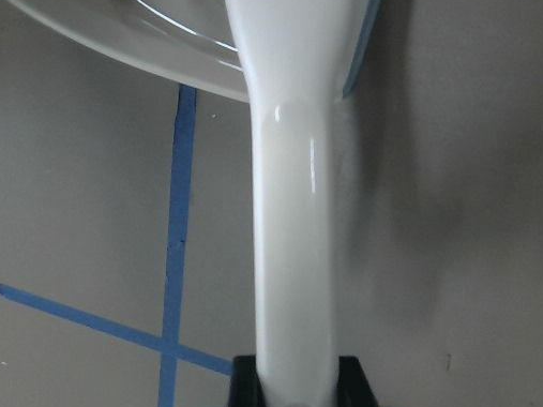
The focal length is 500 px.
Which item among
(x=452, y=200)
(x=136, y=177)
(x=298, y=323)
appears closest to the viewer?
(x=298, y=323)

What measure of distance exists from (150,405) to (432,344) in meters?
0.17

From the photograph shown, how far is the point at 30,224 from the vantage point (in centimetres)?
26.9

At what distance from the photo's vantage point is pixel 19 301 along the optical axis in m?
0.29

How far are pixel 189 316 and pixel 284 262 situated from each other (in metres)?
0.13

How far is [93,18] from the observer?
20.2cm

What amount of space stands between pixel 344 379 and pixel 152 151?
0.458 feet

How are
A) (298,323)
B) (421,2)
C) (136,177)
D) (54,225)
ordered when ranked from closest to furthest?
1. (298,323)
2. (421,2)
3. (136,177)
4. (54,225)

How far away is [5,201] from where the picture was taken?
26.9 cm

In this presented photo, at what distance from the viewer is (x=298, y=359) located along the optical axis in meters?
0.14

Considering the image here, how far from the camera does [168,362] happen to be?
10.72 inches

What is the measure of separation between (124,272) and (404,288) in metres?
0.14

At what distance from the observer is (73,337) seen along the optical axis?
11.34 inches

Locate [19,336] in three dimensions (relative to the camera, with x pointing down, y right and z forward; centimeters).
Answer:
(8.2, -15.5, 30.2)

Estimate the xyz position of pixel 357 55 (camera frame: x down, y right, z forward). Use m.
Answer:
(-0.057, 0.033, 0.190)

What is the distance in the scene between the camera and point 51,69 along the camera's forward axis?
23.2cm

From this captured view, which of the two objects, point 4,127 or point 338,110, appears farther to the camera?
point 4,127

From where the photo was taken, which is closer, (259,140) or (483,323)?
(259,140)

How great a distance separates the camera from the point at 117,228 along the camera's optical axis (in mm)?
252

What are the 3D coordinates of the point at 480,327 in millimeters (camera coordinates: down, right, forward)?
(53, 89, 212)

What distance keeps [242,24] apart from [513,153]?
11.2cm

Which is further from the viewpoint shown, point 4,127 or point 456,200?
point 4,127

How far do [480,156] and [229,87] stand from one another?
0.10m
